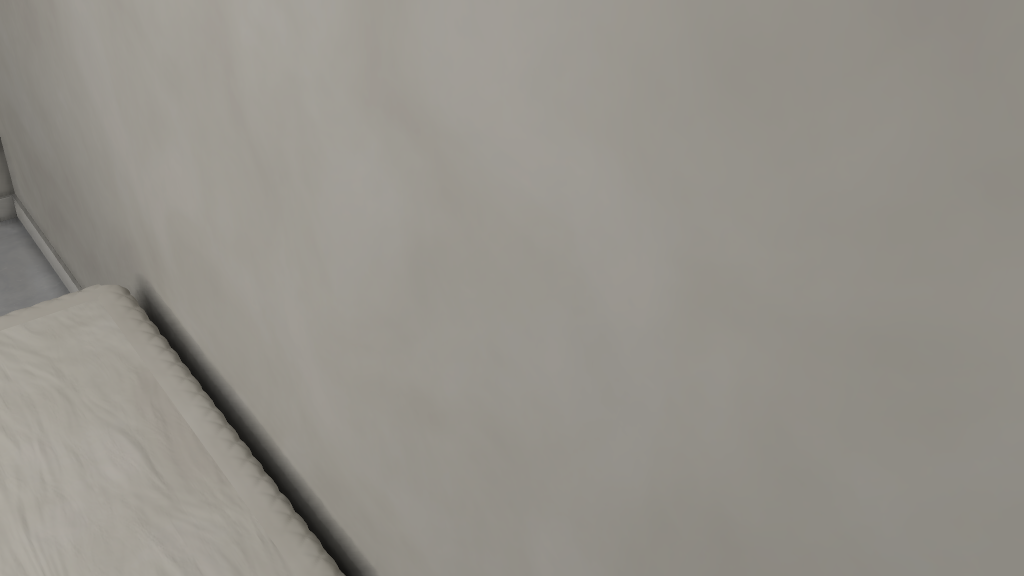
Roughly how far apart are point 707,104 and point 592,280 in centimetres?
22.7

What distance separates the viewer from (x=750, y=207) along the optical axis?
0.70 m

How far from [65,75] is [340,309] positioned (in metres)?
1.13

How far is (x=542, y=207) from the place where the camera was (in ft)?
2.93

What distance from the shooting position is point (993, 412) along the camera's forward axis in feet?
1.97

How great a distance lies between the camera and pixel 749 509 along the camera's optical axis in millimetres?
809

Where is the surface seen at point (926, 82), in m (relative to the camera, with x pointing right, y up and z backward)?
(0.245, 0.121, -0.563)

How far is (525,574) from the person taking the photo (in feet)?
3.83

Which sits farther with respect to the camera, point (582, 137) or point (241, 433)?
point (241, 433)

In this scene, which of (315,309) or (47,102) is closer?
(315,309)

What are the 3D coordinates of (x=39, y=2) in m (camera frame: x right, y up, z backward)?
(-1.004, 0.607, -2.026)

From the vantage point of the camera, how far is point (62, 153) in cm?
232.0

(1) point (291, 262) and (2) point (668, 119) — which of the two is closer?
(2) point (668, 119)

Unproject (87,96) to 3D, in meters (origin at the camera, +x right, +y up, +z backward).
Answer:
(-0.881, 0.397, -1.979)

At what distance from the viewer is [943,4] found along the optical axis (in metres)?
0.54

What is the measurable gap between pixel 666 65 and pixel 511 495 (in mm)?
594

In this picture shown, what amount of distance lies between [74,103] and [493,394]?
146.1cm

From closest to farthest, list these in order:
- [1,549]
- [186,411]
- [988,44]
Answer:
[988,44], [1,549], [186,411]

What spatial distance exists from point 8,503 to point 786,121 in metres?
1.51

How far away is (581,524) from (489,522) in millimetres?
201

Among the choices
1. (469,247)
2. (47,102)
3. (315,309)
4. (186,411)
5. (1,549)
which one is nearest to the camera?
(469,247)

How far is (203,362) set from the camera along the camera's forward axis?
6.450ft

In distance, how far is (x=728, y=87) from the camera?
0.68 meters
